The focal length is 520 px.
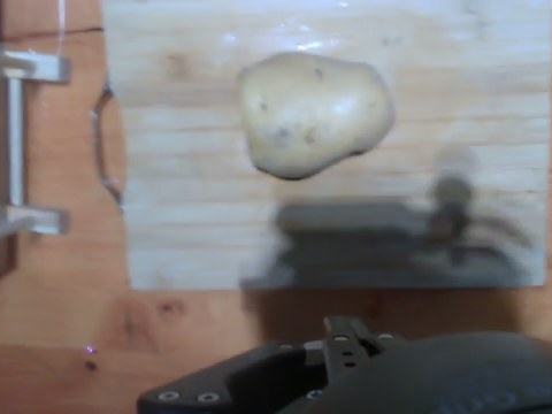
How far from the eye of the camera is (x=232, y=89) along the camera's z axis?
401mm

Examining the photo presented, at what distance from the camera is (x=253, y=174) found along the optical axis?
412 millimetres

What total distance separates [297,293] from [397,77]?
19.1cm

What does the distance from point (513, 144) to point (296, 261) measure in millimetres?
188

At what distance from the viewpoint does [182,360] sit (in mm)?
458

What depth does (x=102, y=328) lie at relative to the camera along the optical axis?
455 mm

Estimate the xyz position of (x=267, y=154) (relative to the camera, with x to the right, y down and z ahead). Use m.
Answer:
(-0.006, -0.036, 0.353)

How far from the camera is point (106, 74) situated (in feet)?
1.37

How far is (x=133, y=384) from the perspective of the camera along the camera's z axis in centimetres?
46.4

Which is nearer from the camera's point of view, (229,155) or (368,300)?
(229,155)

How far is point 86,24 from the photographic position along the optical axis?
412 mm

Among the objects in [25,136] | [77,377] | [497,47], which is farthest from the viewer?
[77,377]

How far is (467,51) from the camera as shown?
39.2 centimetres

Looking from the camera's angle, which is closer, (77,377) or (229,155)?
(229,155)

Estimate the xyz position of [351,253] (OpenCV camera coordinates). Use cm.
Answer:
(6.1, 3.8, 42.2)

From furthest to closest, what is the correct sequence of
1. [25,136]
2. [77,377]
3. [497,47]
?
[77,377] > [25,136] > [497,47]

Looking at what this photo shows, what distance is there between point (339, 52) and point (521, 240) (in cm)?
20.3

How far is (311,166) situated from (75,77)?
211 millimetres

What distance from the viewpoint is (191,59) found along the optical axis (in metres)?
0.40

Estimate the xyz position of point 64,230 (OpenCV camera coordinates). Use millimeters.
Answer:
(-180, 20, 438)

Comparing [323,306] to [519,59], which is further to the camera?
[323,306]

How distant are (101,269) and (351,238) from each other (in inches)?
8.47

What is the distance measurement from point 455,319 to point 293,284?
139mm
